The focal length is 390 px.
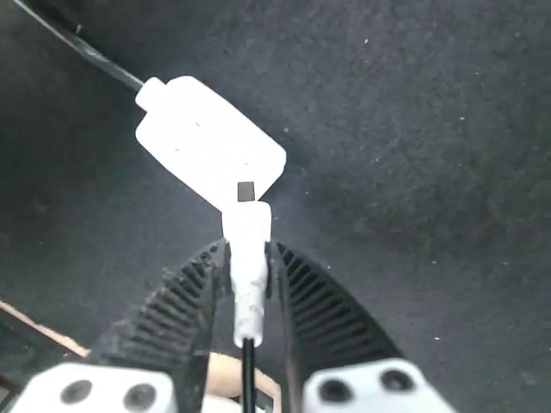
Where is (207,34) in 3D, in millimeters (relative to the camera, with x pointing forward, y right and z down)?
(136, -22, -57)

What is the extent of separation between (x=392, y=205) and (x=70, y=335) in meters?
0.17

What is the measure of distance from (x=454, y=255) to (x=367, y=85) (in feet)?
0.28

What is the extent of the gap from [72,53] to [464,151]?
149mm

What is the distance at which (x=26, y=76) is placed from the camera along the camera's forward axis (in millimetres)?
143

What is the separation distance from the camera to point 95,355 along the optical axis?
82 mm

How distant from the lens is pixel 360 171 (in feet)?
0.51

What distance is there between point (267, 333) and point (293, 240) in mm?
53

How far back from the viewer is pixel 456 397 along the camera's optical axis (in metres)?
0.21

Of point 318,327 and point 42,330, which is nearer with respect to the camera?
point 318,327

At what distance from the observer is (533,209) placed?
0.16 metres

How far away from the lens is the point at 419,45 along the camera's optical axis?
13.6cm

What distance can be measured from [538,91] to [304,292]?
0.378 ft

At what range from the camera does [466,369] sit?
0.653ft

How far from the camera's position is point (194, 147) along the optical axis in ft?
0.46

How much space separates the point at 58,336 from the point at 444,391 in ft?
0.65

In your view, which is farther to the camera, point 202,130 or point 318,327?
point 202,130

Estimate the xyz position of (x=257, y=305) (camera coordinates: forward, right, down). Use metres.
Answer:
(0.117, -0.004, 0.031)

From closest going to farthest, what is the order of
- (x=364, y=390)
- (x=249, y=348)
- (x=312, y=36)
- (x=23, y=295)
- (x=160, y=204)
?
(x=364, y=390) < (x=249, y=348) < (x=312, y=36) < (x=160, y=204) < (x=23, y=295)

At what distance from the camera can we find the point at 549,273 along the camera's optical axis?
0.17 metres

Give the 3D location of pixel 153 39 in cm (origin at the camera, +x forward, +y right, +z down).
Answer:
(13.7, -4.1, -5.6)

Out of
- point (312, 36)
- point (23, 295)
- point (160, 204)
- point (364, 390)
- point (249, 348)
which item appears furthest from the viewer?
point (23, 295)

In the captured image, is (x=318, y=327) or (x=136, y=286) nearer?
(x=318, y=327)
